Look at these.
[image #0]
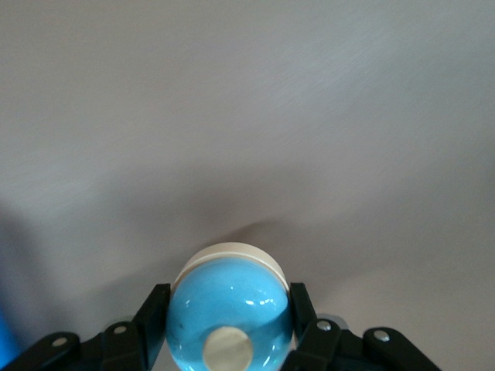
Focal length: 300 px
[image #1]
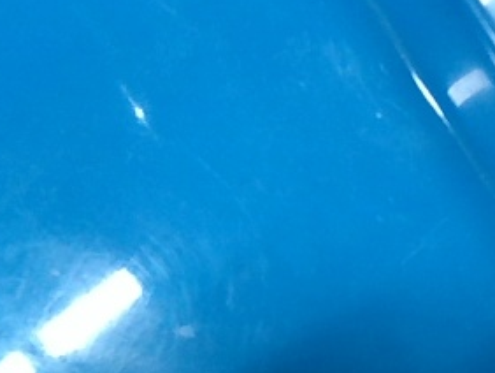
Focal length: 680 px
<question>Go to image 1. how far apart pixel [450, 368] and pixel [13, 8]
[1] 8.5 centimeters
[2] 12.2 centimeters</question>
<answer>2</answer>
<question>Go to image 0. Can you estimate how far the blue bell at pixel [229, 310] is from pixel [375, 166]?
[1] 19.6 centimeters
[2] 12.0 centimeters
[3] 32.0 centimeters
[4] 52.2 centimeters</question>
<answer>2</answer>
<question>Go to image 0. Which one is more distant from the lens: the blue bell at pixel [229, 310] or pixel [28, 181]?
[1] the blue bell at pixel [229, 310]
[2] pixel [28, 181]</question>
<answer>2</answer>
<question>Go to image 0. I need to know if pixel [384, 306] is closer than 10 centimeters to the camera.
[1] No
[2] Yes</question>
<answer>1</answer>
